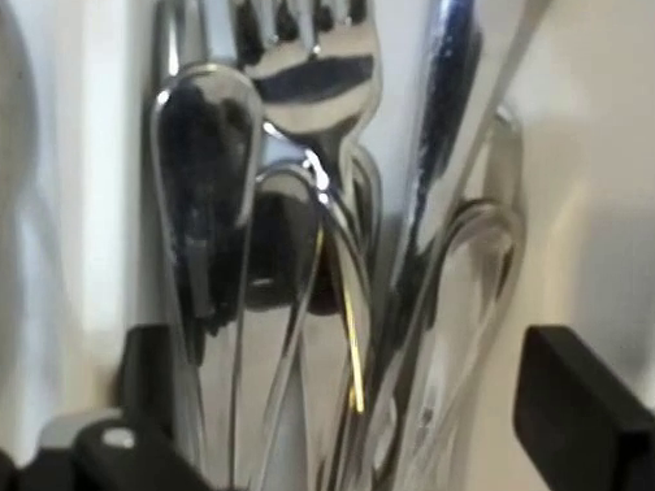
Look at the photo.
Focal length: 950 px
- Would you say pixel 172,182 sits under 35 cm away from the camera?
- Yes
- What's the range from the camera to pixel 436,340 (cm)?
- Roughly 20.3 cm.
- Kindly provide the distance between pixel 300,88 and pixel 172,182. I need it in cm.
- Close to 3.0 cm.
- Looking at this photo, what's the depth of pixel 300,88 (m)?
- Roughly 0.184 m from the viewpoint.
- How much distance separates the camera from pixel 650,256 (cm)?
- 17.4 cm or so.
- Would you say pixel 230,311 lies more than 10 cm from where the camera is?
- Yes
